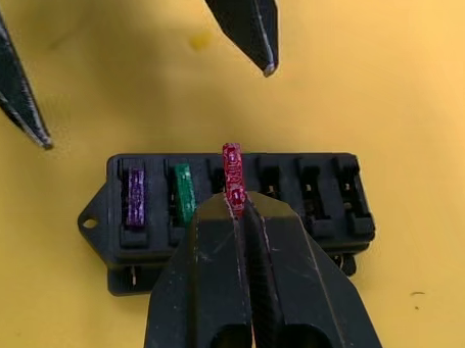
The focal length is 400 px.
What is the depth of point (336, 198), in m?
0.144
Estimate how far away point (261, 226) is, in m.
0.077
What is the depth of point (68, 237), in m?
0.147
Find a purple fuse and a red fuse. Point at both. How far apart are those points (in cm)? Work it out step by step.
Purple fuse: at (136, 175), depth: about 13.4 cm
Red fuse: at (236, 195), depth: about 10.1 cm
Offset across the image: about 3.1 cm
Depth offset = 13.4 - 10.1 = 3.3 cm
Total distance = sqrt(offset across the image^2 + depth offset^2) = sqrt(3.1^2 + 3.3^2) = 4.5 cm
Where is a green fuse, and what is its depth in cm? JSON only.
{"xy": [186, 203], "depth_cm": 13.1}
